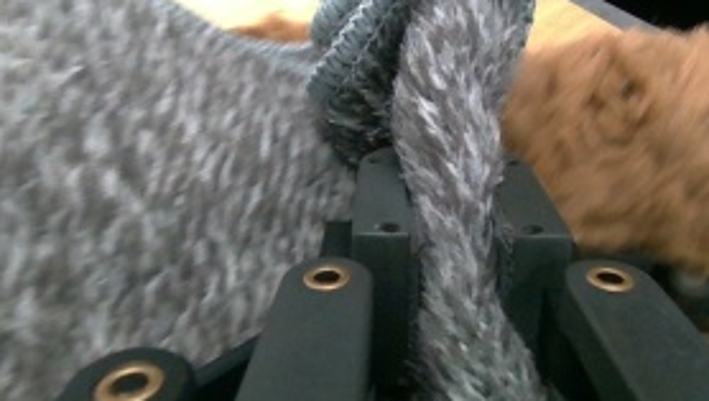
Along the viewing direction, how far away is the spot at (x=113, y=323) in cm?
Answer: 11.0
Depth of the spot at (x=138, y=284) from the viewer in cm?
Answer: 11.5
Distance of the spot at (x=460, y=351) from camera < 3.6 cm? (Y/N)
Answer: N
